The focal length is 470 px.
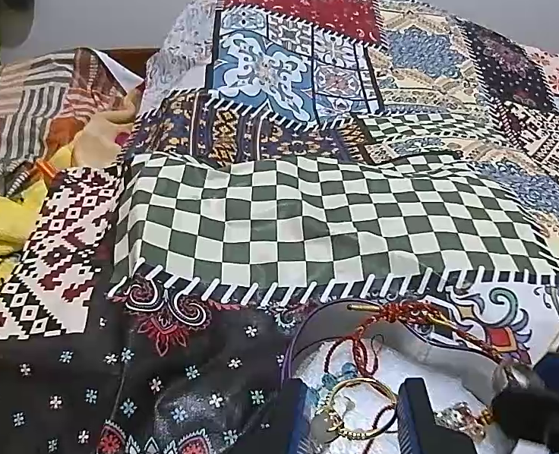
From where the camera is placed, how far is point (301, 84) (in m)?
0.547

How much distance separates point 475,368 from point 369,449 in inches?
2.41

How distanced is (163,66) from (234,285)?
16.16 inches

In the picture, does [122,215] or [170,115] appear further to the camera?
[170,115]

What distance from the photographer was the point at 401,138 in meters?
0.440

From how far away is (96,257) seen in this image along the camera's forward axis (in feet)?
0.812

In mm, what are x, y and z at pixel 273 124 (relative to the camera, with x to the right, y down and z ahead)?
(-9, -107, 485)

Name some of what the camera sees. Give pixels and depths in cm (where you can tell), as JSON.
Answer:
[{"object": "gold ring", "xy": [364, 412]}, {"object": "patchwork bedspread", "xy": [325, 228], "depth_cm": 25.5}]

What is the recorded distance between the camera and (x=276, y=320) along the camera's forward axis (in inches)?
8.91

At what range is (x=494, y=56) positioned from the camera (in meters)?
0.661

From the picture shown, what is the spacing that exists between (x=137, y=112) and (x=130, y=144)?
10.9 cm

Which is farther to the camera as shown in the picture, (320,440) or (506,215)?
(506,215)

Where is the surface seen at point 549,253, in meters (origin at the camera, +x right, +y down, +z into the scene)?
(0.164, 0.013, 0.251)

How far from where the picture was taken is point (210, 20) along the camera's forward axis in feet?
1.873

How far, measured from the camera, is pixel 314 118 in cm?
52.1

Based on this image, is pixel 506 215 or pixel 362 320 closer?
pixel 362 320

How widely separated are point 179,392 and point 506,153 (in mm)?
379

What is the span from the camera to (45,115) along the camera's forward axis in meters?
0.785
